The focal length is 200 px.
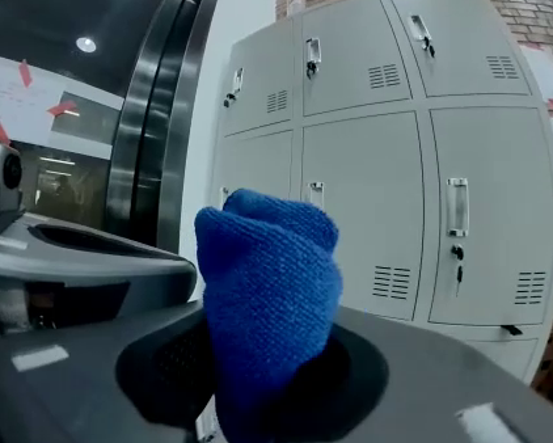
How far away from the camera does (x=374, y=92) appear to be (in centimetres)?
38.0

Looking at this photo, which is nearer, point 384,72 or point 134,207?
point 384,72

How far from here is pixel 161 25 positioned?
555mm

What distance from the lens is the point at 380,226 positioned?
1.237 feet

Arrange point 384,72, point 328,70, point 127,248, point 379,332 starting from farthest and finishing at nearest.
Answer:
1. point 328,70
2. point 384,72
3. point 127,248
4. point 379,332

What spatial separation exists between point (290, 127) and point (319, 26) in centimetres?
36.4

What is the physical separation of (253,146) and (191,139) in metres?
0.22

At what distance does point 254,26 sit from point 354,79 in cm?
84.9

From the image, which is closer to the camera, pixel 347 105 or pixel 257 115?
pixel 347 105

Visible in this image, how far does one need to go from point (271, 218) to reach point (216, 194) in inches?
22.99

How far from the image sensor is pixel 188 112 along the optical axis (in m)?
0.54

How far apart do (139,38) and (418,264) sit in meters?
1.19

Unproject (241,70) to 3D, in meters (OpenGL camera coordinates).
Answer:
(-0.120, 0.556, -0.600)

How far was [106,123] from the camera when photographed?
0.50 m

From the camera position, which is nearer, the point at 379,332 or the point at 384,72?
the point at 379,332

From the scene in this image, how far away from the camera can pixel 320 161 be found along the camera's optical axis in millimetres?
447

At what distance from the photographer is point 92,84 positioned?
1.393ft

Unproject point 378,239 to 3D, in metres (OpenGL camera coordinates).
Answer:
(0.203, -0.038, -0.379)

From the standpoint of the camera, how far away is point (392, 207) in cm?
36.6

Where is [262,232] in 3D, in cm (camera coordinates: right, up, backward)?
(-0.4, -0.4, -6.5)

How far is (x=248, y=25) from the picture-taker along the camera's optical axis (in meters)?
0.72

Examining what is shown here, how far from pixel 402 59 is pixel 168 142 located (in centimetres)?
66.1

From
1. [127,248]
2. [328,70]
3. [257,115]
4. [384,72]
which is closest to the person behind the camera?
[127,248]
